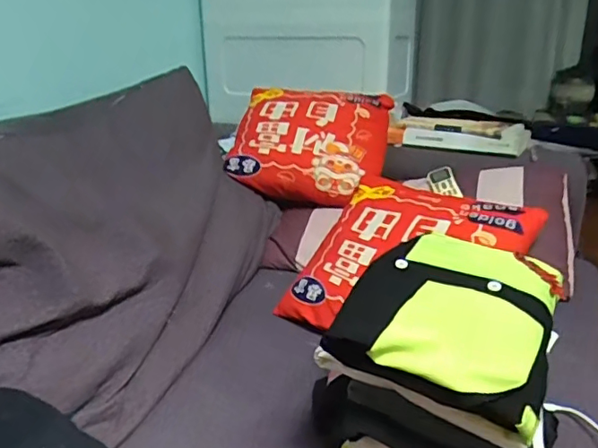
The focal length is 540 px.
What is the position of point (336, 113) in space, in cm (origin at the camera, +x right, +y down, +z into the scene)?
(8.3, -24.3, 118.4)

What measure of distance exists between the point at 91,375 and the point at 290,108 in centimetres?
69.9

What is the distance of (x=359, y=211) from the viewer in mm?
986

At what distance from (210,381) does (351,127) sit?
2.012 feet

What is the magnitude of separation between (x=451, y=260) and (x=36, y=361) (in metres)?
0.53

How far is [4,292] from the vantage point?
69.4 centimetres

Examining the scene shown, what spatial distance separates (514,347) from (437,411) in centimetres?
9.9

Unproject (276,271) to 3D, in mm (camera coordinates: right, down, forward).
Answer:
(-46, 96, 1103)

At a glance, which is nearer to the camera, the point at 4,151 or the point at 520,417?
the point at 520,417

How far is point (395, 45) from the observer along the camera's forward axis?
141.3 centimetres

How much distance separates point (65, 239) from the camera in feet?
2.46

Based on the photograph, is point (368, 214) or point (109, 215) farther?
point (368, 214)

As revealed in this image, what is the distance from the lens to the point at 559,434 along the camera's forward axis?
0.69 m

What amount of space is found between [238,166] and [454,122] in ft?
1.66

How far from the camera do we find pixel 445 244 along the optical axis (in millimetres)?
723

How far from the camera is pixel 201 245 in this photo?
1.04 metres

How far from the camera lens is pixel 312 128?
3.805ft

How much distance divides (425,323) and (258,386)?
367mm

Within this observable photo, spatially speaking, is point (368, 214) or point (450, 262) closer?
point (450, 262)

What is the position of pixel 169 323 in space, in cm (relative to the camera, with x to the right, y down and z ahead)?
(-21.1, 16.2, 87.6)

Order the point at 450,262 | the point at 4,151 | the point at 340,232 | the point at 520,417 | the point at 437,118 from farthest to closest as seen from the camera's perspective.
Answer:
the point at 437,118 → the point at 340,232 → the point at 4,151 → the point at 450,262 → the point at 520,417

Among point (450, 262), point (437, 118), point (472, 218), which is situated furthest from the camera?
point (437, 118)

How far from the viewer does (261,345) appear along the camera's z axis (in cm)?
92.2
